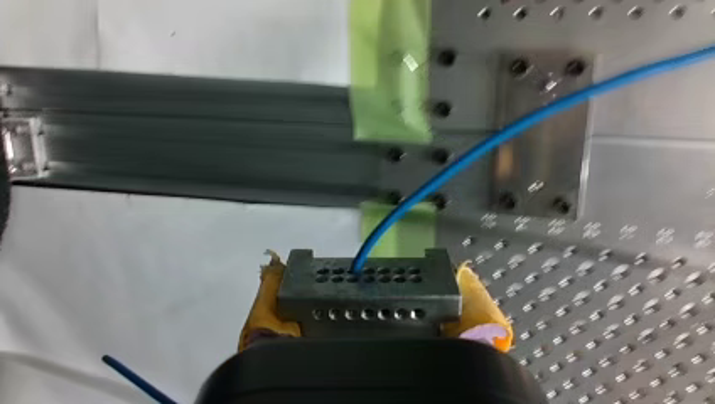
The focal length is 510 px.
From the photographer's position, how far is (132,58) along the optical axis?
36.3 centimetres

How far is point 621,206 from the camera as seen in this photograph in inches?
11.81

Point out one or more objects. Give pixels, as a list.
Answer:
- blue cable [471, 159]

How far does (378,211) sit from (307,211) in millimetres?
51

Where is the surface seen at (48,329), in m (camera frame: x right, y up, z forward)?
(-0.279, -0.101, 0.457)

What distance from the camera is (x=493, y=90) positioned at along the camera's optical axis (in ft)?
0.99

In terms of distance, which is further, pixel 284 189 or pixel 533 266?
pixel 284 189

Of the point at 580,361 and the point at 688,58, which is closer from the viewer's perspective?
the point at 688,58

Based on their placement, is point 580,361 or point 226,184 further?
point 226,184

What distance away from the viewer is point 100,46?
1.208 ft

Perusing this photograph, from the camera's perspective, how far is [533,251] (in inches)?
12.60

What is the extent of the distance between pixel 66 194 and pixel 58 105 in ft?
0.23

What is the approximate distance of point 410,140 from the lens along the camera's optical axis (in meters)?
0.32

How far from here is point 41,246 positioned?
1.425 ft

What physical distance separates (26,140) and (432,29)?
1.092 ft

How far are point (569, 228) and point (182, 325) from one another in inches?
11.87

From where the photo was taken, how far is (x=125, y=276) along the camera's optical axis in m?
0.42

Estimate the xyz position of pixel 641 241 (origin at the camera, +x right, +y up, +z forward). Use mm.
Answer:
(167, -15, 301)
